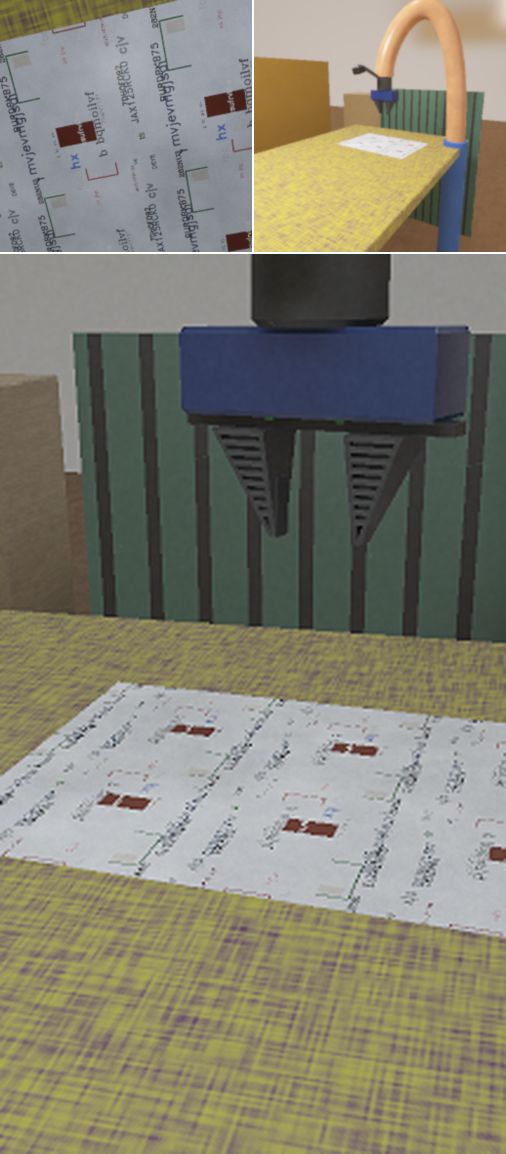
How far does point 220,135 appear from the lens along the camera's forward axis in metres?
0.278

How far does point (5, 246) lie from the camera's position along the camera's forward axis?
11.51 inches

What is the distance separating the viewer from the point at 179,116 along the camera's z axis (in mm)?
275

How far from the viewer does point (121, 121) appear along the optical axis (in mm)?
276
